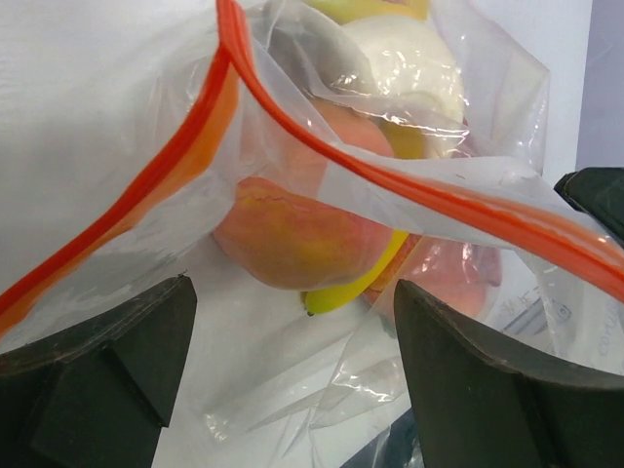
Input: For the fake food at (296, 239) and pixel (583, 86), whose distance to the camera is larger?
Output: Pixel (583, 86) is further.
Input: What distance is pixel (521, 380) from the camera at, in cm?
Output: Pixel (521, 380) sits about 6.2 centimetres away.
Input: From where this photo was taken, how far away is pixel (357, 381), in cm?
Output: About 28.1 centimetres from the camera.
Input: What is the distance between the camera and pixel (294, 272), in cm?
Output: Depth: 16.7 centimetres.
Input: Can you see whether pixel (100, 195) or pixel (237, 420) is farther from the camera?
Output: Looks like pixel (237, 420).
Input: How far back from the lens is pixel (88, 424), in cm?
Output: Its depth is about 7.9 centimetres.
Input: Not the pixel distance, the real one: how far is pixel (521, 380) from the fake food at (296, 239), in cm?
Output: The distance is about 10.6 centimetres.
Input: Let me check the distance from pixel (88, 424) to pixel (237, 420). Answer in cm.
Output: That's roughly 15.2 centimetres.
